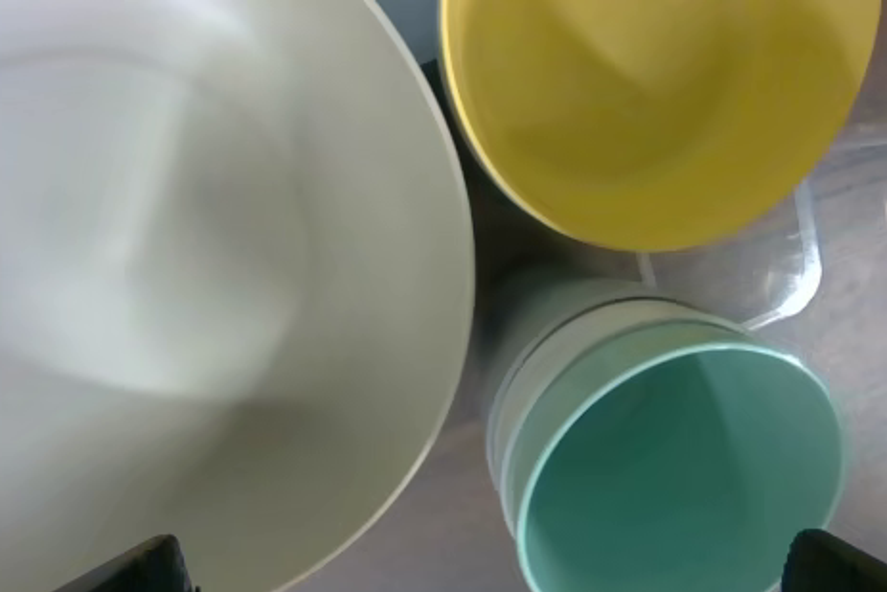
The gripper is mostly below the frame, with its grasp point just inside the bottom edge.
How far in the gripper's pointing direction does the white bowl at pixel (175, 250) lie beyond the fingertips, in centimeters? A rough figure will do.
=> 12 centimeters
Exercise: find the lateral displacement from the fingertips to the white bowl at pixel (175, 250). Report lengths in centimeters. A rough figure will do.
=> Left: 10 centimeters
